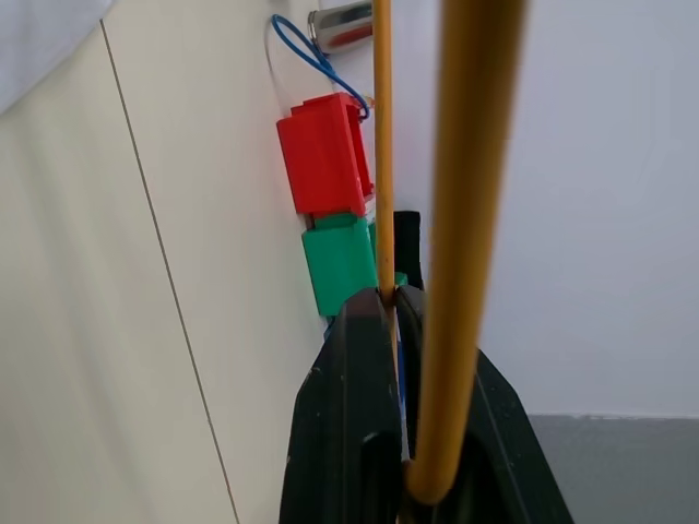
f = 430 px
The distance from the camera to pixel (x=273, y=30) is 0.468 meters.
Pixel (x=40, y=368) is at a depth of 0.201 meters.
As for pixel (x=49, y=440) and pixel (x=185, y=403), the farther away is pixel (x=185, y=403).
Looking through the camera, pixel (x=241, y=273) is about 0.373 meters away.
